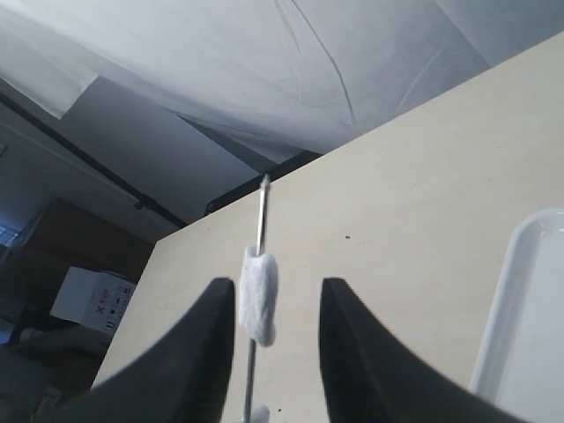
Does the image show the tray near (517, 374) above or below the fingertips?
Below.
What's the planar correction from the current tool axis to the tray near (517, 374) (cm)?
17.3 centimetres right; 16.1 centimetres down.
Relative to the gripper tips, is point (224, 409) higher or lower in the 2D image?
Lower.
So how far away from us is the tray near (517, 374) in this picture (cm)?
31.5 centimetres.
